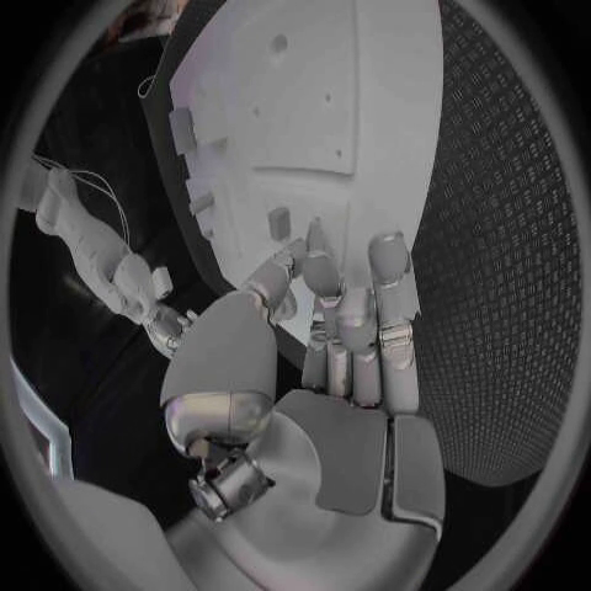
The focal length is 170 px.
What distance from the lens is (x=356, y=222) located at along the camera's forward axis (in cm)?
12.0

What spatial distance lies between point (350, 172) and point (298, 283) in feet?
0.419

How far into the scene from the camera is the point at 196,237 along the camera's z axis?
427mm

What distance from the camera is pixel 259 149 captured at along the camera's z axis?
5.15 inches

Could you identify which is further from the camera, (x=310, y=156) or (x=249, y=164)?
(x=249, y=164)

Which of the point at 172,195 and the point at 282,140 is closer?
the point at 282,140

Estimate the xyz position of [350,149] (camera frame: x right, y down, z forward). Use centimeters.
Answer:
(3.3, -7.5, 8.9)

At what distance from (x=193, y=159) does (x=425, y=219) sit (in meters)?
0.334

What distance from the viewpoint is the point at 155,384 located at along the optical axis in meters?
0.759

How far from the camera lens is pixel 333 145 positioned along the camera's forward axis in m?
0.094

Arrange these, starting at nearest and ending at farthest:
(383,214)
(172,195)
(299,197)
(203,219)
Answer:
1. (383,214)
2. (299,197)
3. (203,219)
4. (172,195)

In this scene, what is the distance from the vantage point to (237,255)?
0.284 meters

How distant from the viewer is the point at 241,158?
0.513 ft

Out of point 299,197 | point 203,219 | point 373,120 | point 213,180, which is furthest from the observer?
point 203,219

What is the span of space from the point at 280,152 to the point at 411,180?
102 mm

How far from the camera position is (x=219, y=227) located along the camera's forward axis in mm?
249

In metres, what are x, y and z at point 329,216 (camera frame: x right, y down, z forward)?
(0.024, -0.050, 0.125)

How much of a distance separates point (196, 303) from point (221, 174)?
1222 mm

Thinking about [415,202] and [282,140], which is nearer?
[415,202]

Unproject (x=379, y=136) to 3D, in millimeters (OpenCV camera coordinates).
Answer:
(50, -79, 78)

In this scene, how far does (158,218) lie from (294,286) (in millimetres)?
979

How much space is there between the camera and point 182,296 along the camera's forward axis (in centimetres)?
126.0

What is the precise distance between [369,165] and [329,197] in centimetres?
3.6
